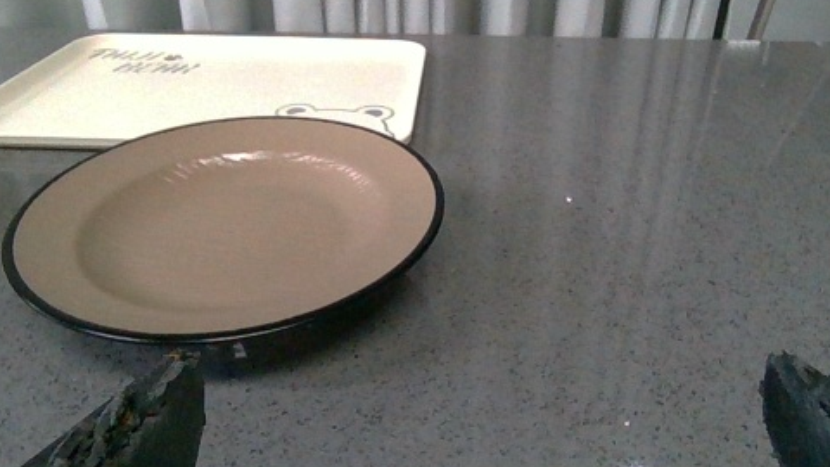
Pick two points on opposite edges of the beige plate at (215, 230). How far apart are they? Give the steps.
True size: about 21.5 cm
Opposite edges: (6, 269), (440, 190)
Apparent size = sqrt((440 - 6)^2 + (269 - 190)^2) = 441 px
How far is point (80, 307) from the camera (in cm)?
30.0
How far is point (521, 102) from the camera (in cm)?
63.7
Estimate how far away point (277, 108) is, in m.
0.61
